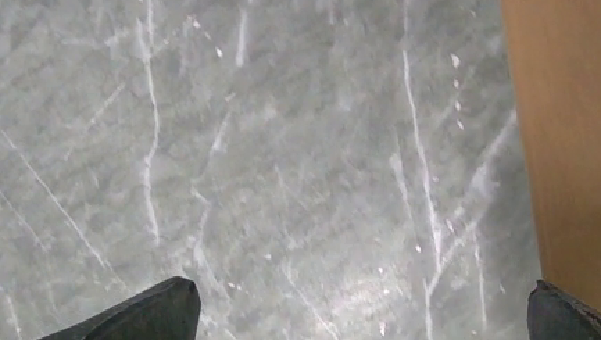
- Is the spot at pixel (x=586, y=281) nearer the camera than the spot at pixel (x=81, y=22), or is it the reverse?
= spot at pixel (x=586, y=281)
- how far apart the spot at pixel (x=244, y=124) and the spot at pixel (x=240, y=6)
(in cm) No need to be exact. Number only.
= 5
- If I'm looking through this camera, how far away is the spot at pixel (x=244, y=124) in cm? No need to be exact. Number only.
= 30
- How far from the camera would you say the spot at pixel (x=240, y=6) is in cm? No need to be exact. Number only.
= 29
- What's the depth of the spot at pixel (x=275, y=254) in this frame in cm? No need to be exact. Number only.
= 32
